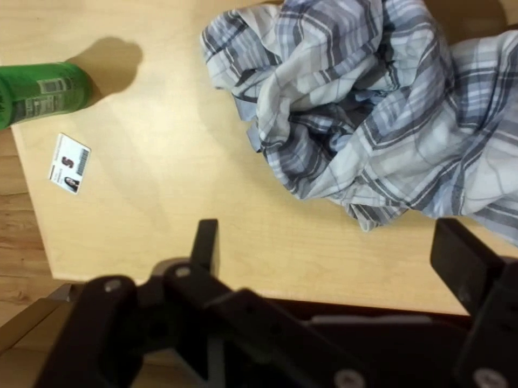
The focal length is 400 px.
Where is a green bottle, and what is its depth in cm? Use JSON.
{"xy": [31, 91], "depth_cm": 44.8}
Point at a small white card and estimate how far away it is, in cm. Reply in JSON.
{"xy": [69, 163], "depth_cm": 61.0}
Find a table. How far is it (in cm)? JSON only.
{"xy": [143, 215], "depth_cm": 61.0}
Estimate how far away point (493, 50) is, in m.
0.366
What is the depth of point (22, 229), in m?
1.306
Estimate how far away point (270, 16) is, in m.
0.413
